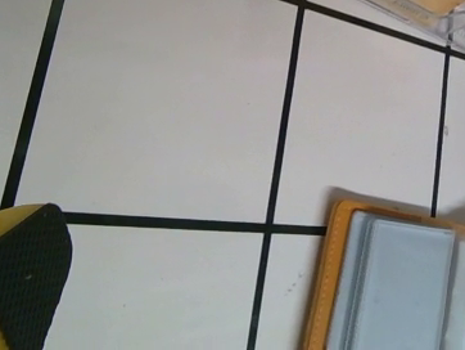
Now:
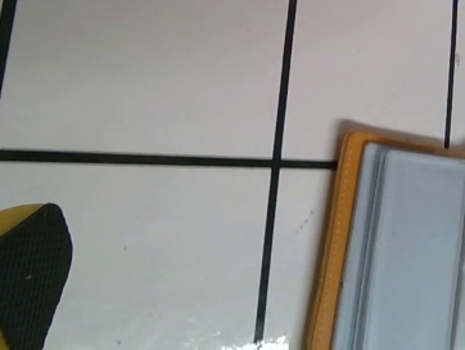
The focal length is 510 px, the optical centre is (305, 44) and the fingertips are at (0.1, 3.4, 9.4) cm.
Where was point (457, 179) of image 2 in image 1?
[442, 249]
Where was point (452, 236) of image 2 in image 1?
[435, 304]
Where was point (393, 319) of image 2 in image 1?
out of view
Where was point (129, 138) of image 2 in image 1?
[135, 201]
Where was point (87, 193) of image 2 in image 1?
[95, 252]
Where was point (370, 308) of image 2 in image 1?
out of view
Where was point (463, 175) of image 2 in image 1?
[447, 245]
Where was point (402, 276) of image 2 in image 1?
[384, 342]
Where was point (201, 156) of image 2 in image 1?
[199, 219]
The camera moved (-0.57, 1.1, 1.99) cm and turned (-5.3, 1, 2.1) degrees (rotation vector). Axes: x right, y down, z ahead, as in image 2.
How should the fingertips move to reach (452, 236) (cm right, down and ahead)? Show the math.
Match in image 1: (435, 304)
Lens distortion: small
Corrected for the turn = (435, 304) rotated by (5.3, -1, -2.1) degrees = (429, 242)
Disparity in x = 429 - 452 = -23 px
Pixels from centre = 429 - 305 = 124 px
Depth = (focal length · move right - pixels from centre · move ahead) / disparity = (510 · (-0.57) - 124 · 1.99) / (-23) = (-290.7 - 246.76) / (-23) = -537.46 / (-23) = 23.4 cm
Right of the camera = (x - centre x) · depth / focal length = (452 - 305) · 23.4 / 510 = 6.7 cm
Down from the camera = (y - centre y) · depth / focal length = (236 - 44) · 23.4 / 510 = 8.8 cm
Offset = (right, down, depth) - fingertips = (6.7, 8.8, 23.4) - (0.1, 3.4, 9.4) = (6.6, 5.4, 14.0) cm
Between the fingers? no
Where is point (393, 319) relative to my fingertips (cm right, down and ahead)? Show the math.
Match in image 1: out of view, so can't triangulate
Depth by eye ≈ 21.9 cm
Right of the camera = (x - centre x) · depth / focal length = (393 - 305) · 21.9 / 510 = 3.8 cm
Down from the camera = (y - centre y) · depth / focal length = (319 - 44) · 21.9 / 510 = 11.8 cm
Offset = (right, down, depth) - fingertips = (3.8, 11.8, 21.9) - (0.1, 3.4, 9.4) = (3.7, 8.4, 12.5) cm
Between the fingers? no
